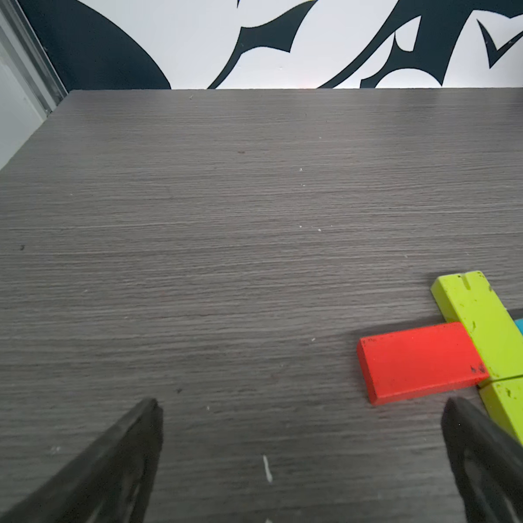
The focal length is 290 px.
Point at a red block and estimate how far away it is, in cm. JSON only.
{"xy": [419, 367], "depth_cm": 15.3}
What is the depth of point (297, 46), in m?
0.36
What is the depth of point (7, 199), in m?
0.25
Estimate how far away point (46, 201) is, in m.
0.25
